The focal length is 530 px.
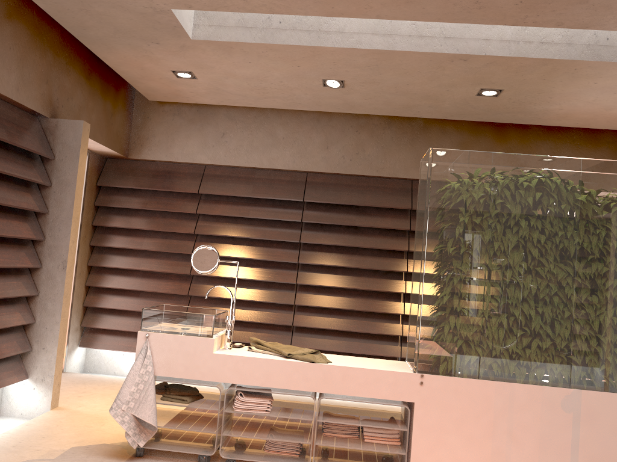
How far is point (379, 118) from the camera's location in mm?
4961

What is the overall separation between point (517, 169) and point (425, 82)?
4.14 feet

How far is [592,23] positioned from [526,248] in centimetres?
122

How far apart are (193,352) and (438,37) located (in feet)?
7.81

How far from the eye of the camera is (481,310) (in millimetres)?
2793

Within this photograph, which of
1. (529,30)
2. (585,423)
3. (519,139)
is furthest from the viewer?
(519,139)

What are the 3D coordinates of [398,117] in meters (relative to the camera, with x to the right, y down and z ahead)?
(0.83, -1.06, 4.95)

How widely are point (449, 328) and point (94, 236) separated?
3585mm

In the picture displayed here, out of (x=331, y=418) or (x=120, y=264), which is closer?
(x=331, y=418)

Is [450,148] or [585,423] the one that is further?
[450,148]

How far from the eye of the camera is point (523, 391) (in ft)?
9.03

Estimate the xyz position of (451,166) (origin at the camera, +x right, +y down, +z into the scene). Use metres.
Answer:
(0.76, -0.35, 2.86)

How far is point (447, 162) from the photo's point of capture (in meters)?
2.86

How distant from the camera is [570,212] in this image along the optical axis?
110 inches

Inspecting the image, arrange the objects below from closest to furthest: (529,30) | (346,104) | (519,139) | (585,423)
(585,423) < (529,30) < (346,104) < (519,139)

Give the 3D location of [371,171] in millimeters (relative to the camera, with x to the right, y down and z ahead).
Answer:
(581, -553, 4931)

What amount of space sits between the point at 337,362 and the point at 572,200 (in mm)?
1516

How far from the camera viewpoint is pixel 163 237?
5.02 meters

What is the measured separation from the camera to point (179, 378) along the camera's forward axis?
297 cm

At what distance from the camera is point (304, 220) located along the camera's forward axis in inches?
192

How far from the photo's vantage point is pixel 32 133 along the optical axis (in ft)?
11.7

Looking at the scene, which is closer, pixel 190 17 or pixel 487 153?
pixel 487 153

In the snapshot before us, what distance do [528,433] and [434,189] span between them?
53.0 inches
